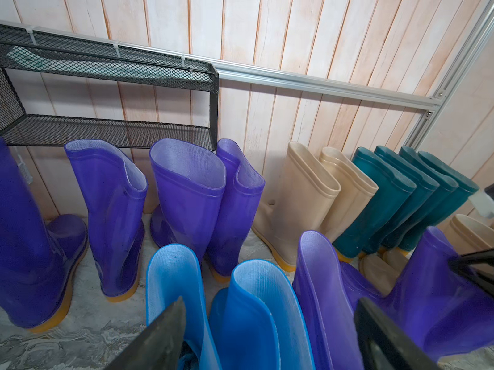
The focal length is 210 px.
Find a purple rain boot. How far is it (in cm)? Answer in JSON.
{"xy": [111, 181], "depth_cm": 33.3}
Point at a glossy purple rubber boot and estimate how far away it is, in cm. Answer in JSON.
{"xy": [245, 182], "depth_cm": 31.4}
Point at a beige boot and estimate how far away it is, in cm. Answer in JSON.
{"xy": [309, 188], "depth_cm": 38.4}
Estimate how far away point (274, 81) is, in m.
0.480
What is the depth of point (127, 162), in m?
0.311
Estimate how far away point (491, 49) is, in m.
0.567
